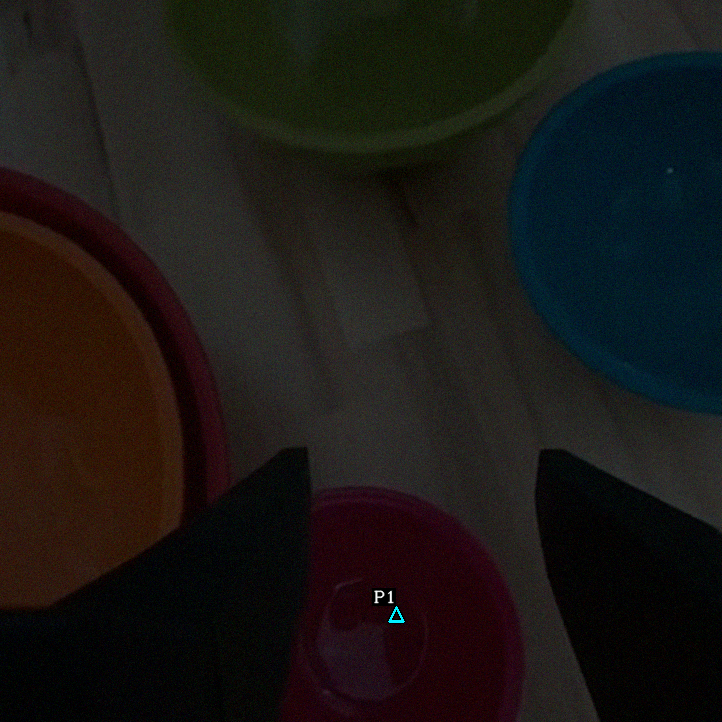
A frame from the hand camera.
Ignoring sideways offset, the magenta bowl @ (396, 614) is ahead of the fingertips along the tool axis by 0.124 m.
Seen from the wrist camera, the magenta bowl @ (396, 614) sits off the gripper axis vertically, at 0.140 m down.
